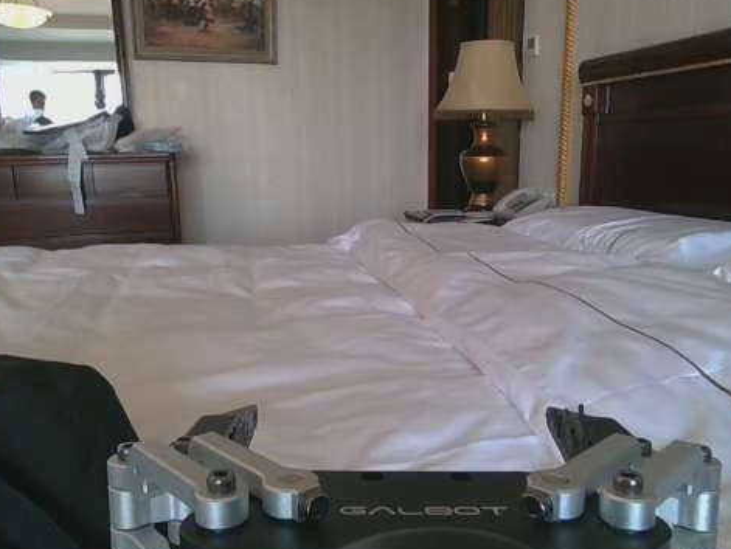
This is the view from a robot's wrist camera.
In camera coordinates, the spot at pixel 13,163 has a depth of 3.0 m.
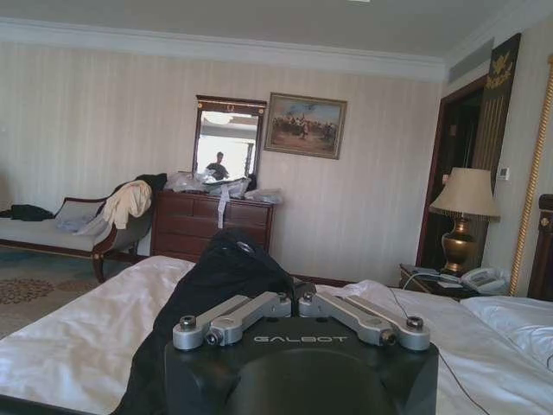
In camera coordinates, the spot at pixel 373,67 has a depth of 3.5 m.
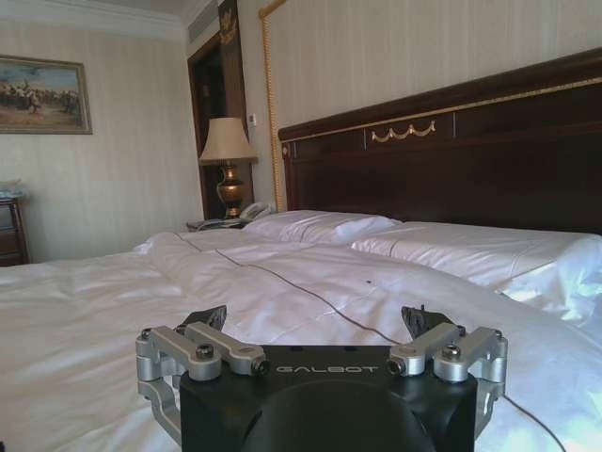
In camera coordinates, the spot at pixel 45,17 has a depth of 3.1 m.
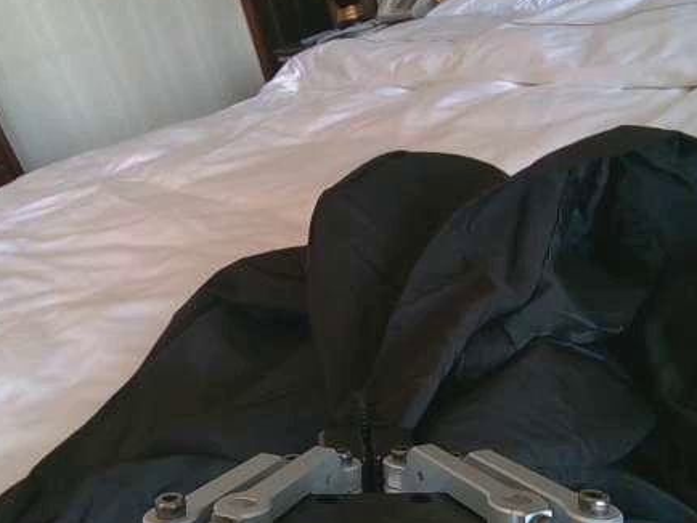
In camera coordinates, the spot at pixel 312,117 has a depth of 1.3 m.
